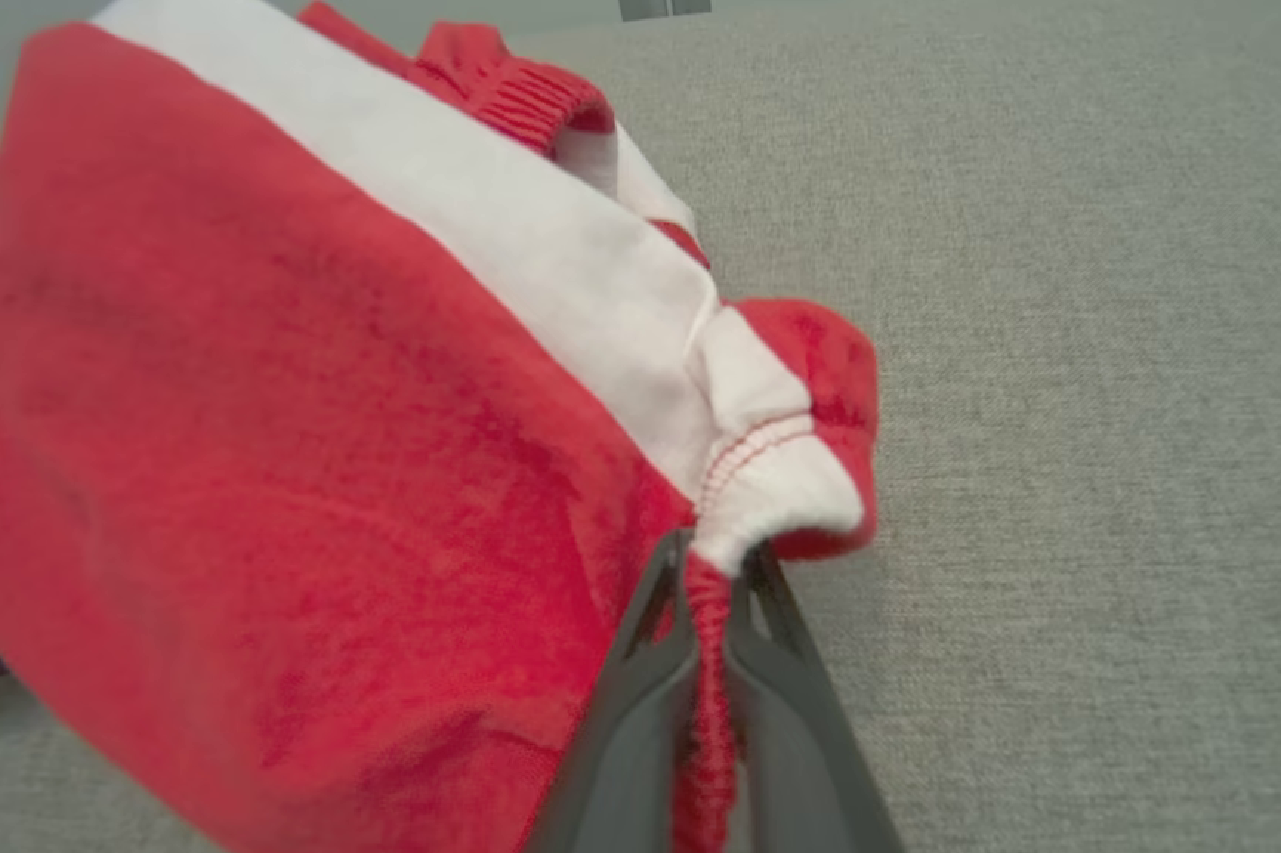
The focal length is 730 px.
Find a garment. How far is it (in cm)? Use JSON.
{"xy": [324, 373], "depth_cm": 10.5}
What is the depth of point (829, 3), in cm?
31.0
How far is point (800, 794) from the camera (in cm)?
6.4
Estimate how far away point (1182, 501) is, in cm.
14.1
